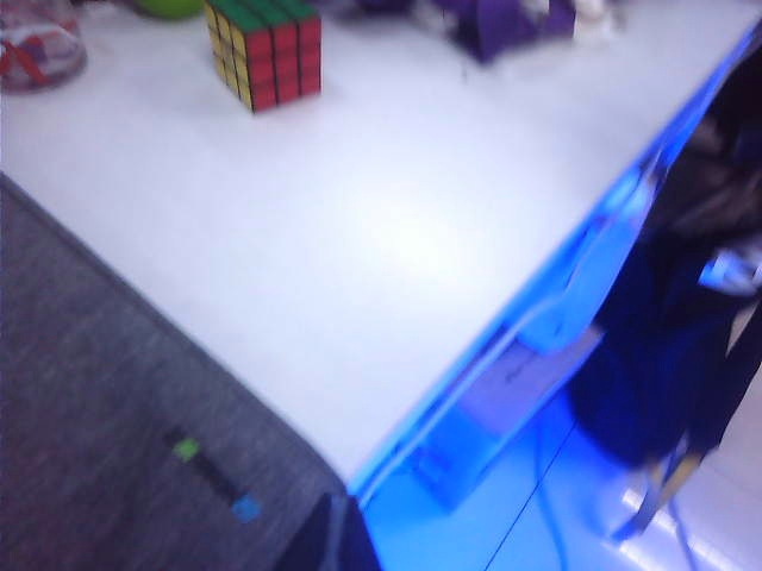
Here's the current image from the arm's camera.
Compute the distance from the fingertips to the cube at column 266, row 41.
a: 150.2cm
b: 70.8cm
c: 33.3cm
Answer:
c
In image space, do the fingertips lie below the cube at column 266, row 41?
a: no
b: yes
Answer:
b
